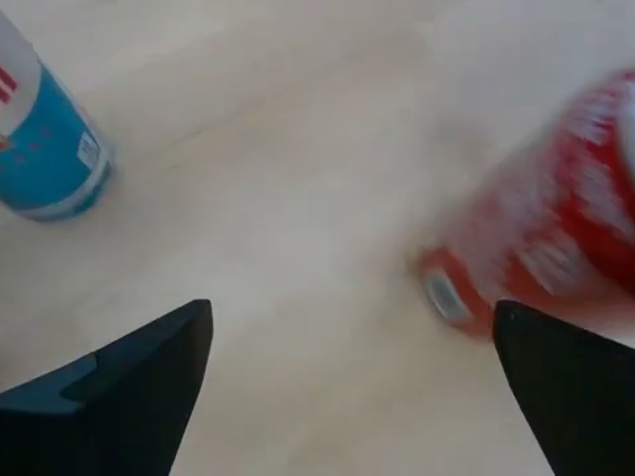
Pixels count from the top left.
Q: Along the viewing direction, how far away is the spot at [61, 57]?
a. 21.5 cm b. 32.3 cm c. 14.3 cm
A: a. 21.5 cm
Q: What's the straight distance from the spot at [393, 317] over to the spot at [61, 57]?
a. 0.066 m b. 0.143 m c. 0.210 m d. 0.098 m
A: c. 0.210 m
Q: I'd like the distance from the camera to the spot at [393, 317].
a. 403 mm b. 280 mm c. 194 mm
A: c. 194 mm
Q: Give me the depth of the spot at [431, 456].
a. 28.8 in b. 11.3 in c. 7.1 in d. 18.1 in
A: c. 7.1 in
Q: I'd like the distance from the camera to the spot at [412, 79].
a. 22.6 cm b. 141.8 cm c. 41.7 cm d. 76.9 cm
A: a. 22.6 cm
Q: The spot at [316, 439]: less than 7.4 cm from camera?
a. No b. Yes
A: a. No
